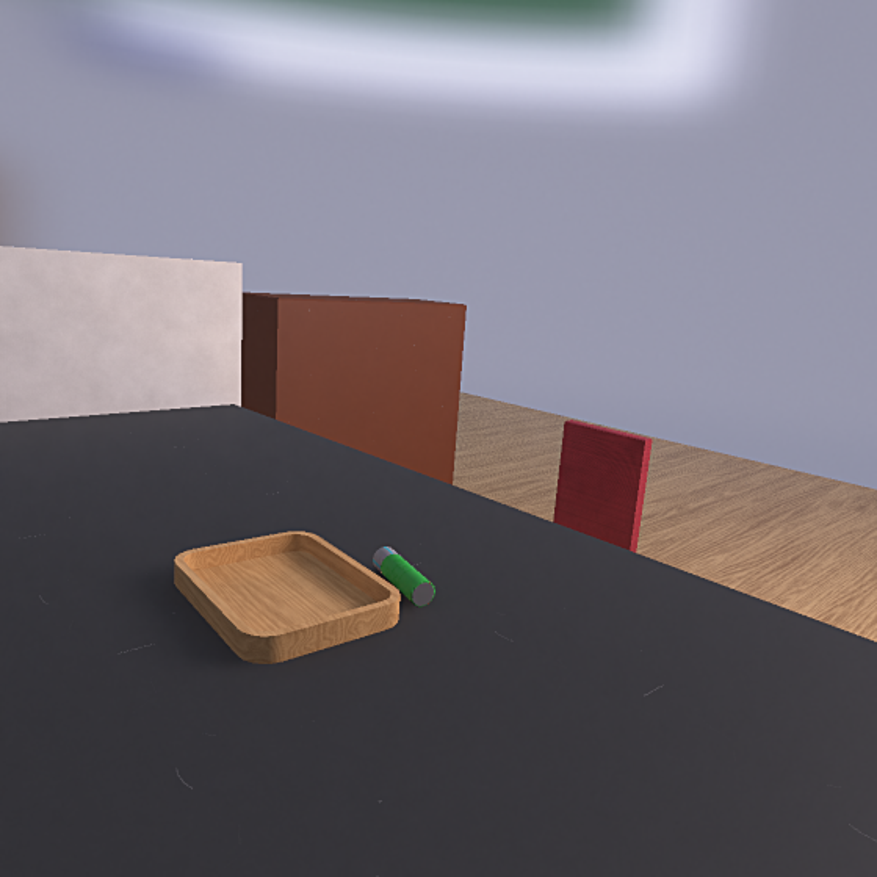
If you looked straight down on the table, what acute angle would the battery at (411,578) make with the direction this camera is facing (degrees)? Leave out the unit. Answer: 29
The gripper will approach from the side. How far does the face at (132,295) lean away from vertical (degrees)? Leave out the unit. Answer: 0
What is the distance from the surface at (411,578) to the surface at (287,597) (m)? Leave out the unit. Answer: 0.083
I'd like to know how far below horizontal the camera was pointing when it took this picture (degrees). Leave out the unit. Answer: 13
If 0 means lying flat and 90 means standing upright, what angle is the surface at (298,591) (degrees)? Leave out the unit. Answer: 0
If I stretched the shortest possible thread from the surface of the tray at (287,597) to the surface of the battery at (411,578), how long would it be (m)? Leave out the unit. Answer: 0.011
